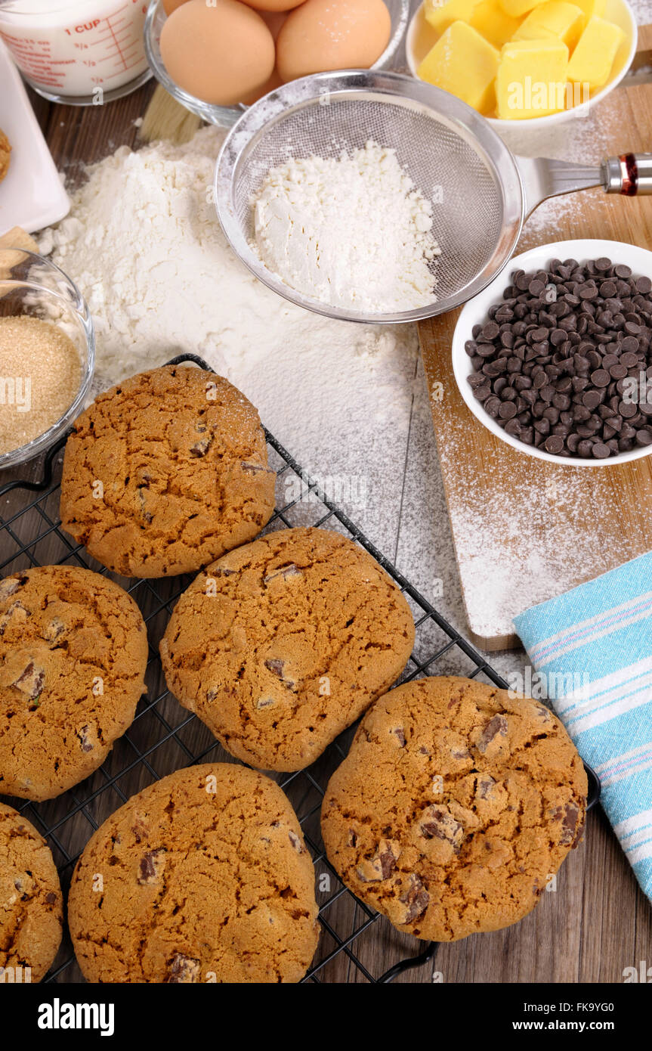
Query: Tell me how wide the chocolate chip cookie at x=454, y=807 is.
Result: 0.080 m
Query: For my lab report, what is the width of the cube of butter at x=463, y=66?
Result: 0.025 m
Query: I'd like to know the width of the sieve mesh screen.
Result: 0.093 m
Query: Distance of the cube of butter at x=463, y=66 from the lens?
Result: 0.473 m
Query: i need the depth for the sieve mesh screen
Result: 0.484 m
